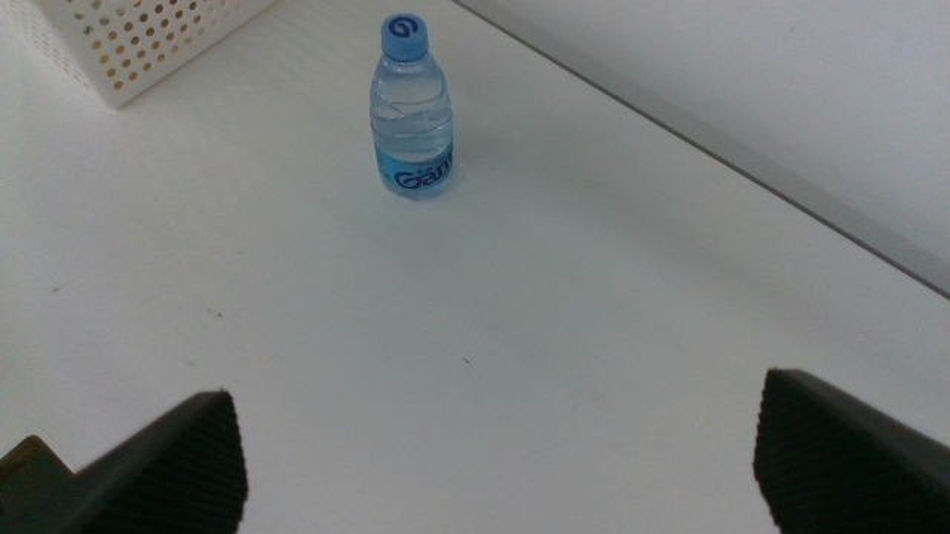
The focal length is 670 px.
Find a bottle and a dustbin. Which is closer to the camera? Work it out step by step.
Bottle: pixel (408, 110), depth ~ 48.2 cm
Dustbin: pixel (141, 42), depth ~ 59.3 cm
Comparison: 48.2 < 59.3
Closer to the camera: bottle
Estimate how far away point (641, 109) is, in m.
0.706
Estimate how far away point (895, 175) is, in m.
0.569
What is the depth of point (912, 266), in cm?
61.5
